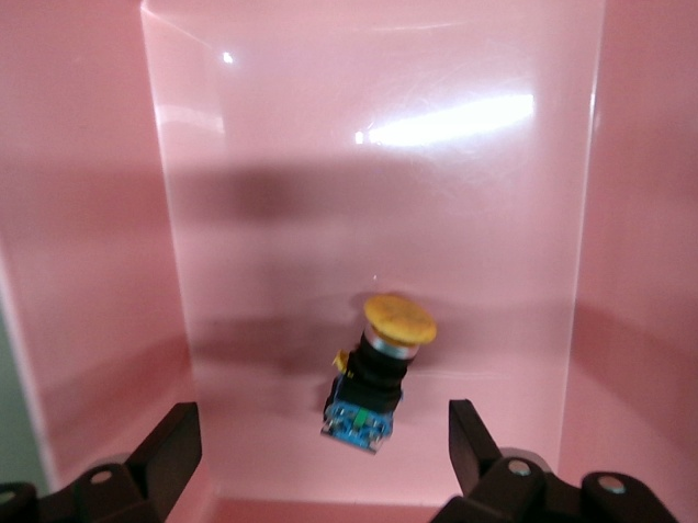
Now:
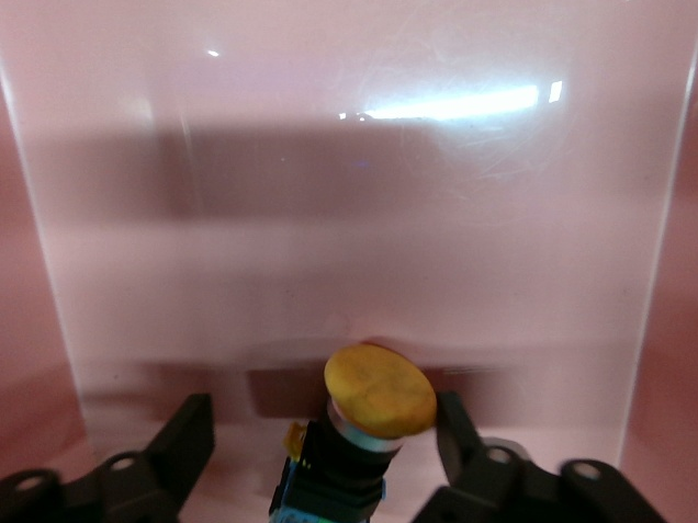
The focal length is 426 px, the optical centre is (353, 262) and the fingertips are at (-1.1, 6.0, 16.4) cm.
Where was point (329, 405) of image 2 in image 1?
[366, 330]
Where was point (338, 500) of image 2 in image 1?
[372, 395]
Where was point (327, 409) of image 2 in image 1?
[364, 333]
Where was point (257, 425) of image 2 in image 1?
[313, 357]
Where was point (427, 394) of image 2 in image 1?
[430, 322]
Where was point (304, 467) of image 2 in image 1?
[349, 376]
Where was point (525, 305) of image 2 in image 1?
[495, 267]
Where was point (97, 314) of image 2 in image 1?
[206, 285]
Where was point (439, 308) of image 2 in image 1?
[437, 270]
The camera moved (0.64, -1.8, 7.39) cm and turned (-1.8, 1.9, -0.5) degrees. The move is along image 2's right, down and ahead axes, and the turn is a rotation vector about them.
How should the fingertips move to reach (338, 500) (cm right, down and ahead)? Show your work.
Match in image 1: (372, 395)
Lens distortion: small
With the camera's turn undone = (372, 395) rotated by (1.8, -1.9, 0.5) degrees = (357, 380)
Parallax in y = 380 - 500 = -120 px
Pixels from centre = 380 - 262 = 118 px
Depth = (focal length · move down - pixels from centre · move ahead) / parallax = (426 · (-1.8) - 118 · 7.39) / (-120) = (-766.8 - 872.02) / (-120) = -1638.82 / (-120) = 13.7 cm
Right of the camera = (x - centre x) · depth / focal length = (338 - 353) · 13.7 / 426 = -0.5 cm
Down from the camera = (y - centre y) · depth / focal length = (500 - 262) · 13.7 / 426 = 7.7 cm
From the fingertips = (right, down, depth) - fingertips = (-0.5, 7.7, 13.7) - (-1.1, 6.0, 16.4) = (0.6, 1.7, -2.7) cm
Between the fingers? maybe
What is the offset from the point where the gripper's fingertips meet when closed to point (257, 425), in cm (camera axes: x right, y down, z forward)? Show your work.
Match in image 1: (313, 357)
Lens distortion: small
With the camera's turn undone = (313, 357) rotated by (1.8, -1.9, 0.5) degrees = (298, 343)
Parallax in y = 343 - 425 = -82 px
Pixels from centre = 343 - 262 = 81 px
Depth = (focal length · move down - pixels from centre · move ahead) / parallax = (426 · (-1.8) - 81 · 7.39) / (-82) = (-766.8 - 598.59) / (-82) = -1365.39 / (-82) = 16.7 cm
Right of the camera = (x - centre x) · depth / focal length = (257 - 353) · 16.7 / 426 = -3.8 cm
Down from the camera = (y - centre y) · depth / focal length = (425 - 262) · 16.7 / 426 = 6.4 cm
From the fingertips = (right, down, depth) - fingertips = (-3.8, 6.4, 16.7) - (-1.1, 6.0, 16.4) = (-2.7, 0.4, 0.3) cm
Between the fingers? maybe
